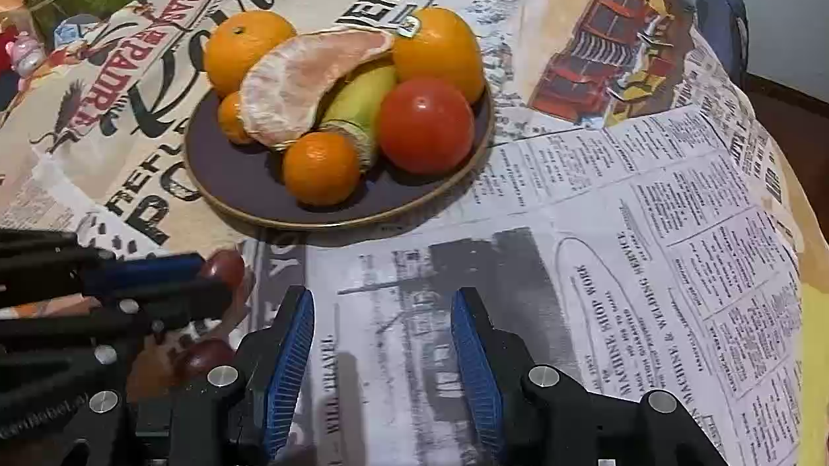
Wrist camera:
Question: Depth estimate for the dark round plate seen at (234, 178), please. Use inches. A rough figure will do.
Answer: 9 inches

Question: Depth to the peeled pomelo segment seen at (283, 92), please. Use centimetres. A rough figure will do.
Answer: 20 centimetres

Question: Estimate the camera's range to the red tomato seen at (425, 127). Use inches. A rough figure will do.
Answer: 7 inches

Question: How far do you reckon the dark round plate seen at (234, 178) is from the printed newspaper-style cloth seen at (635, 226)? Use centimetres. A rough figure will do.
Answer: 22 centimetres

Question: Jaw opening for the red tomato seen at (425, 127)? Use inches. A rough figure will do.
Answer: 2 inches

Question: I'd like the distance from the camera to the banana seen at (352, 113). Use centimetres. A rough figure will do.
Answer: 21 centimetres

